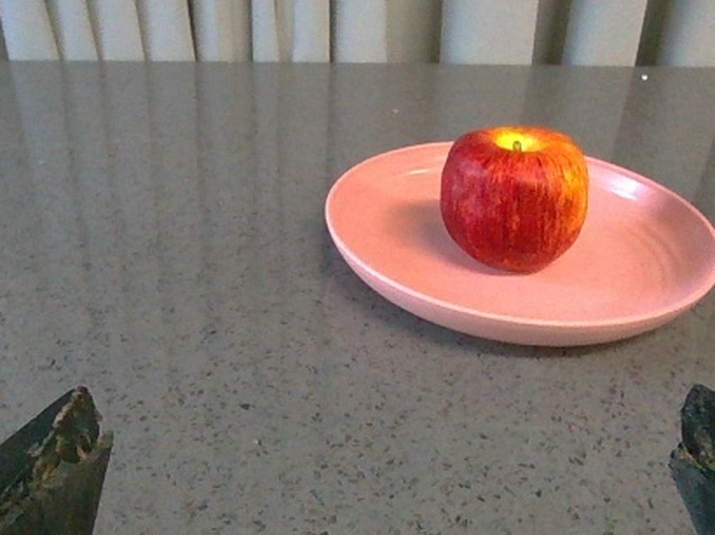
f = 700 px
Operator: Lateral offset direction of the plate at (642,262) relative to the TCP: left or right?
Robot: Right
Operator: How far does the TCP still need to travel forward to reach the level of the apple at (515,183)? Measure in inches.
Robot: 8.2 in
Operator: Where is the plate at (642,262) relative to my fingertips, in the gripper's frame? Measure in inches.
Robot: Right 6.3 in, then down 4.5 in, then forward 8.9 in
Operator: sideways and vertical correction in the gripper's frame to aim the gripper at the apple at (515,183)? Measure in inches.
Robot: Right 3.2 in, then down 2.4 in
